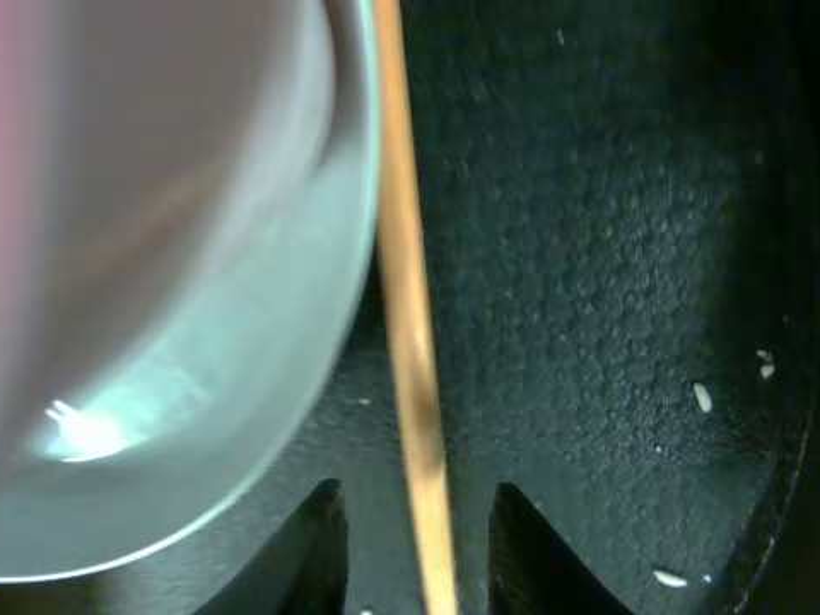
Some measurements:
<question>Relative to the pale plate at pixel (210, 376), is steering to the left a move toward or away from it?</question>
<answer>Toward.</answer>
<question>Pulling the pale plate at pixel (210, 376) to centre it in the picture: is the trailing edge its left or right side?</question>
<answer>Left.</answer>
